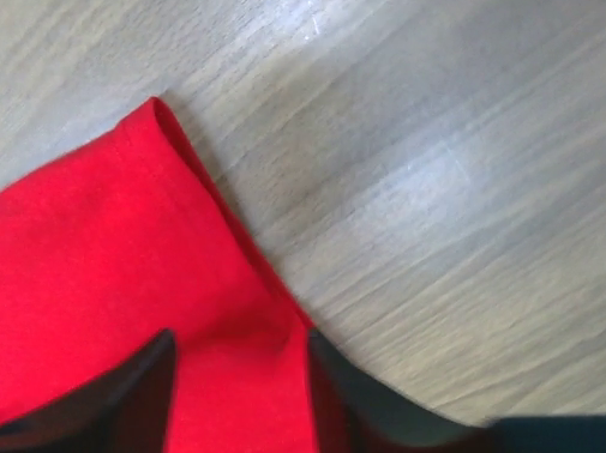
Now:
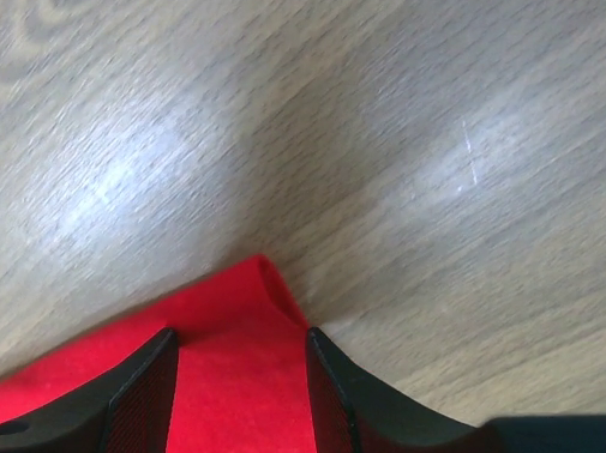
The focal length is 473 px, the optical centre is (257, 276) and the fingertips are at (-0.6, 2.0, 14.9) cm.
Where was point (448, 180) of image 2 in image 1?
[297, 30]
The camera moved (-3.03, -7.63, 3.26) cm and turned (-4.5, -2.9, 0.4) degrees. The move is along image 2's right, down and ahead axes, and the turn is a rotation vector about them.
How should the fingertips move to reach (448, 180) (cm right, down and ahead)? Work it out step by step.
Same point in image 1: (297, 30)
Lens distortion: small
With the camera's turn undone = (297, 30) rotated by (4.5, 2.9, -0.4) degrees = (322, -21)
Shift in y = -21 - 180 = -201 px
Pixels from centre = -21 - 276 = -297 px
Depth = (focal length × move down - pixels from centre × move ahead) / shift = (473 × (-7.63) - (-297) × 3.26) / (-201) = (-3608.99 - (-968.22)) / (-201) = -2640.77 / (-201) = 13.1 cm
Right of the camera = (x - centre x) × depth / focal length = (448 - 257) × 13.1 / 473 = 5.3 cm
Down from the camera = (y - centre y) × depth / focal length = (180 - 276) × 13.1 / 473 = -2.7 cm
Offset = (right, down, depth) - fingertips = (5.3, -2.7, 13.1) - (-0.6, 2.0, 14.9) = (5.9, -4.7, -1.8) cm
Between the fingers? no
